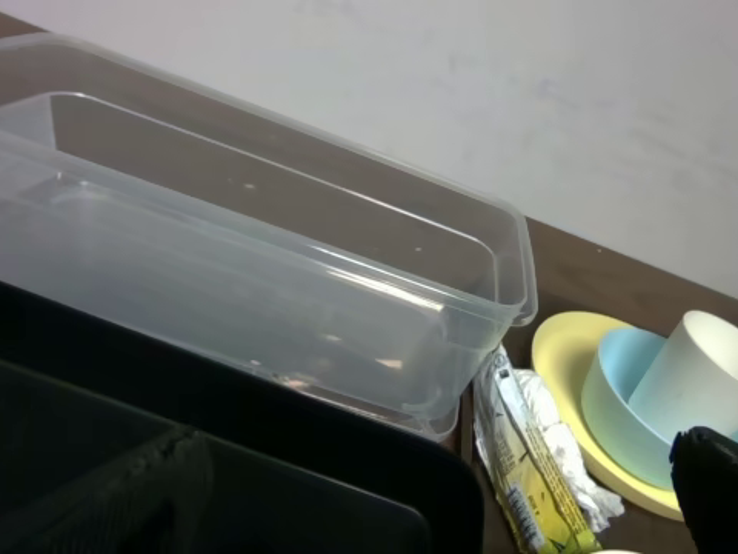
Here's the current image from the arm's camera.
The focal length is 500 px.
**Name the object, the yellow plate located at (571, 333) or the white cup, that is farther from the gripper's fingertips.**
the yellow plate

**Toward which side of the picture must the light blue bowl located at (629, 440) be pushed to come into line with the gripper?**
left

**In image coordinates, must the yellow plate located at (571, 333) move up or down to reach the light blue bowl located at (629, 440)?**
down

